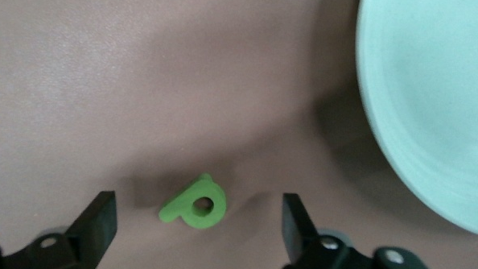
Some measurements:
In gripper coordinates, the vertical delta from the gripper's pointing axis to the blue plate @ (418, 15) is 9.6 centimetres up.
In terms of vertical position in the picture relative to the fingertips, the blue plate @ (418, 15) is further up.
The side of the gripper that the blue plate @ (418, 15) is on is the right.
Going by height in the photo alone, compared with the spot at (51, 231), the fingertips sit higher.
